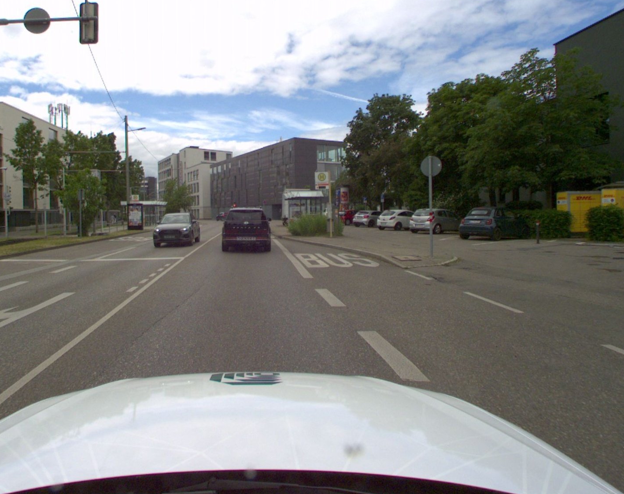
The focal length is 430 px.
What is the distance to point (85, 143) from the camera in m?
39.4

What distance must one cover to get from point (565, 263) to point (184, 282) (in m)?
9.49

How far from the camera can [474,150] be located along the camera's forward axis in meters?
23.2

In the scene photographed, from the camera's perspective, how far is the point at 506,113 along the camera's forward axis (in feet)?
72.7

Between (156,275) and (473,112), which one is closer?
(156,275)

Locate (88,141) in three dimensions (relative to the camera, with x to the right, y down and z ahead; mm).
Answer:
(-23607, -10818, 40949)

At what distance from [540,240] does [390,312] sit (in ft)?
51.0

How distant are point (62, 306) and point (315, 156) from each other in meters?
65.8

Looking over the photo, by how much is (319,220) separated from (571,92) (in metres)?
14.1

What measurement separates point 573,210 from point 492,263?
11940 millimetres

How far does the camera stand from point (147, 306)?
6.56m

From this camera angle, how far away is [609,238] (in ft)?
63.4

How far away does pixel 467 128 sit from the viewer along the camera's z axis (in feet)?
88.7

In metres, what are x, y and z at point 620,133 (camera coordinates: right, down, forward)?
(16.21, -6.16, 25.88)

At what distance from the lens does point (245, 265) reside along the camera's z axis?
11.8 meters

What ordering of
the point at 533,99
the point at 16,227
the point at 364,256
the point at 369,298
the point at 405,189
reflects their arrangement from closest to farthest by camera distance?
the point at 369,298
the point at 364,256
the point at 533,99
the point at 405,189
the point at 16,227

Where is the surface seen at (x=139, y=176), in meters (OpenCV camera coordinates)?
(-28.79, -11.40, 66.31)

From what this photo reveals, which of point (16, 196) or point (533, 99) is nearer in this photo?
point (533, 99)

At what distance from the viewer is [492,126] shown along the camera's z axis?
865 inches

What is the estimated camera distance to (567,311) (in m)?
6.86

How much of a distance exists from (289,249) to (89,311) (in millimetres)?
11088

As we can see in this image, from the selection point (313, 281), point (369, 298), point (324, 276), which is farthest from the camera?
point (324, 276)

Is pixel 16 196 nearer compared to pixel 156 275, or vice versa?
pixel 156 275
